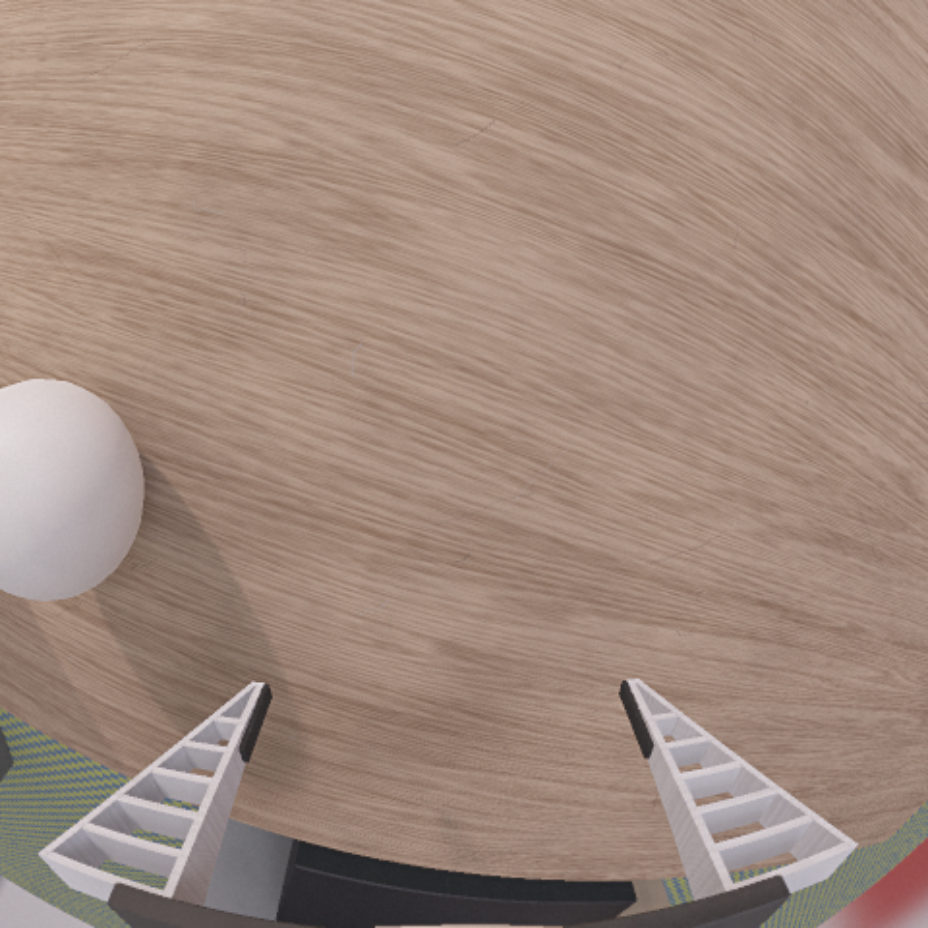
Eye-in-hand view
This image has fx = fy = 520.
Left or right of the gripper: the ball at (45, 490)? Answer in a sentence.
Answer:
To grasp the ball at (45, 490), the jaws have to slide left.
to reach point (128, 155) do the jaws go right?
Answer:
no
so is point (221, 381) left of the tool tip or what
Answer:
yes
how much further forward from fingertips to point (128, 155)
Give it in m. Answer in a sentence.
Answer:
Along the gripper's pointing direction, point (128, 155) lies ahead of the fingertips by 0.058 metres.
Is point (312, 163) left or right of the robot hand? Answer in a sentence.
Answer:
From the hand's current position, point (312, 163) is to the left.
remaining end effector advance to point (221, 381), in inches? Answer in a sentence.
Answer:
To be level with point (221, 381), the gripper must still advance 2.3 inches.
